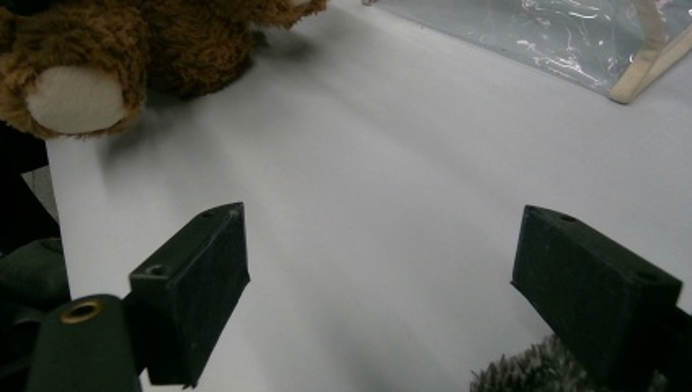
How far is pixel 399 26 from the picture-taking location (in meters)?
0.299

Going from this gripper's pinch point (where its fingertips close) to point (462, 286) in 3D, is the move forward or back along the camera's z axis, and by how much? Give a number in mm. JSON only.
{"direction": "forward", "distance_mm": 36}

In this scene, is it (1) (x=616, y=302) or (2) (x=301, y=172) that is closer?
(1) (x=616, y=302)

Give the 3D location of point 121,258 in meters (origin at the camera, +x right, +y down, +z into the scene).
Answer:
(-0.124, 0.035, 0.196)

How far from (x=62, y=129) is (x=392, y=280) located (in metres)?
0.222

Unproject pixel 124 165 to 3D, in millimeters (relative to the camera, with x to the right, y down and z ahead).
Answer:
(-159, -22, 254)

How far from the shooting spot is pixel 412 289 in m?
0.152

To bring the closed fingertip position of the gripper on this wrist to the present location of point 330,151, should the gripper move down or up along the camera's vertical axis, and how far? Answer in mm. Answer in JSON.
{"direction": "up", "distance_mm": 34}

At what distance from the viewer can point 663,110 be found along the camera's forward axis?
18.5cm

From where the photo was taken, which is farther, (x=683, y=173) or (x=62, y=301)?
(x=62, y=301)

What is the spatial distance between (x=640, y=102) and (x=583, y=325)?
7.14 inches

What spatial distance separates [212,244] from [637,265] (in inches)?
3.34

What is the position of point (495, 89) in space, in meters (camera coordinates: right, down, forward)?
(0.094, -0.068, 0.223)

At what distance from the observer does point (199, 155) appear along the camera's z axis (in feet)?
0.798

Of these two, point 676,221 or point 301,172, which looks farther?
point 301,172

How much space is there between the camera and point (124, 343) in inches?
2.09

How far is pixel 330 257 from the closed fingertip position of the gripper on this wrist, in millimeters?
65

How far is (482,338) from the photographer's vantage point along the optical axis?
134 mm

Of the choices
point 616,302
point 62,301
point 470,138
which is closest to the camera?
point 616,302

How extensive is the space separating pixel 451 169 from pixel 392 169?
3.2cm

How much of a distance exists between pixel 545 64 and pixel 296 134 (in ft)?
0.554

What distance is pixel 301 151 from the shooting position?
0.225 meters

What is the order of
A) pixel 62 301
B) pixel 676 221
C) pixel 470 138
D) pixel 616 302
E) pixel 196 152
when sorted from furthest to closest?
pixel 62 301 > pixel 196 152 > pixel 470 138 > pixel 676 221 > pixel 616 302

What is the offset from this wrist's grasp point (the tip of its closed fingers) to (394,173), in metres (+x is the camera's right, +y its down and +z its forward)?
(0.018, -0.019, 0.084)

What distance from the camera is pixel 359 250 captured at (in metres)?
0.170

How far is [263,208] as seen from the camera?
20.0 cm

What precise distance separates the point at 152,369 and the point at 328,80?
9.30 inches
